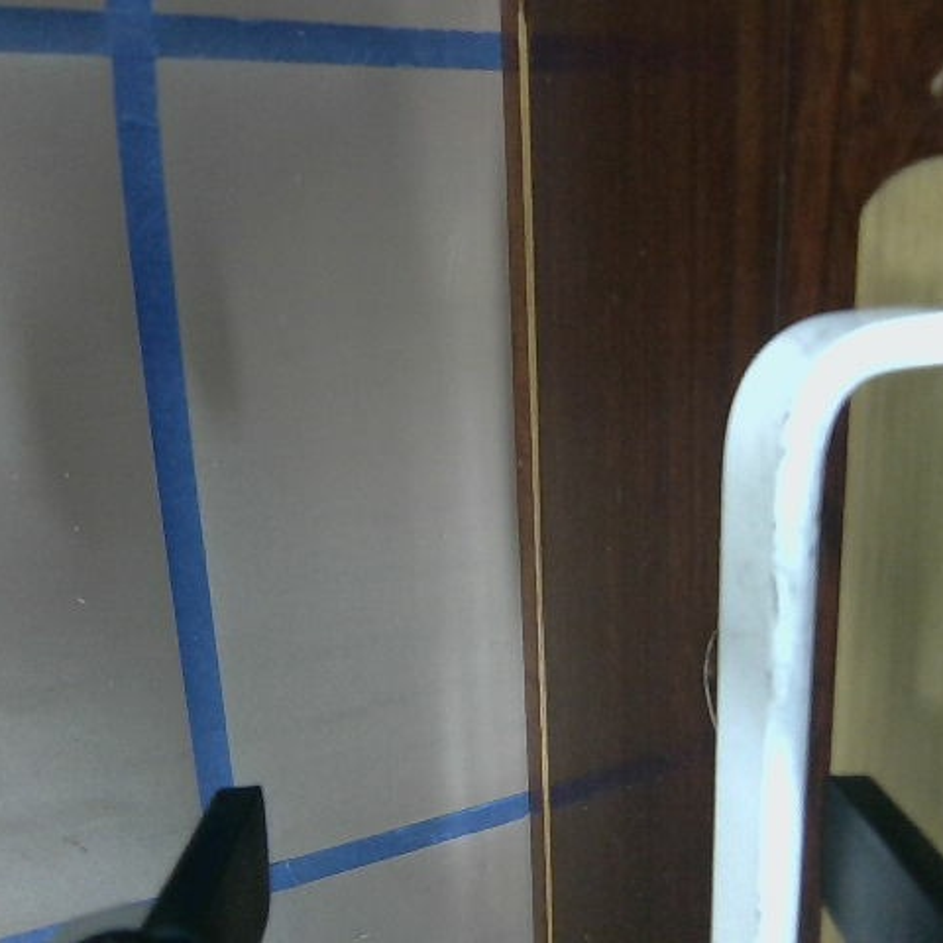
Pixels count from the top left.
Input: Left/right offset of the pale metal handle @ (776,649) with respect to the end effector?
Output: Right by 3 centimeters.
